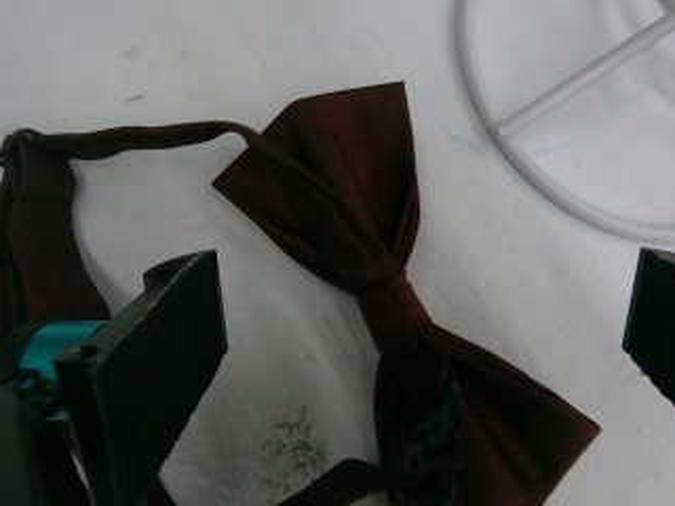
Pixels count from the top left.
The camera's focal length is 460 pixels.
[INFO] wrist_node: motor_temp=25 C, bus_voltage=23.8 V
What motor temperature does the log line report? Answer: 25 C
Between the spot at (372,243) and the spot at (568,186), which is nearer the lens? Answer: The spot at (372,243)
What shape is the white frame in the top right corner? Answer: It is a curved, ring-like shape with a straight bar running across it.
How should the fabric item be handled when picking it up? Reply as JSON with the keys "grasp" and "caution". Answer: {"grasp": "pinch it gently at the knot in the middle", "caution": "avoid crushing the folds or snagging the loose band"}
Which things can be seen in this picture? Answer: A dark red bow tie with its neck band, part of a round white frame, and the gripper's black jaws are in view on a white surface.
